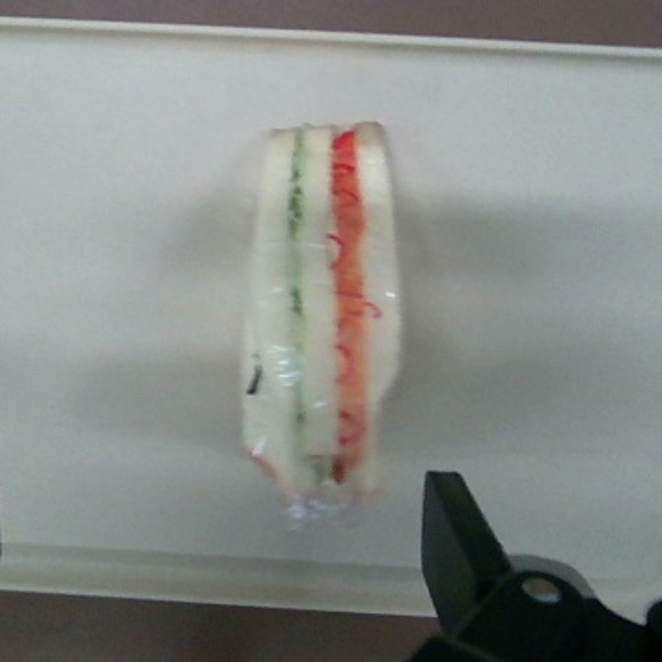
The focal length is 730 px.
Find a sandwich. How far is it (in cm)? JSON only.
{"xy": [323, 314], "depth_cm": 25.4}
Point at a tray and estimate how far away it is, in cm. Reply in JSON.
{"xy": [25, 258], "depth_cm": 31.8}
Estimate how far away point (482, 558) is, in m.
0.114
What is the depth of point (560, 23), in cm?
28.9
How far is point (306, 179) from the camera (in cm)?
27.3
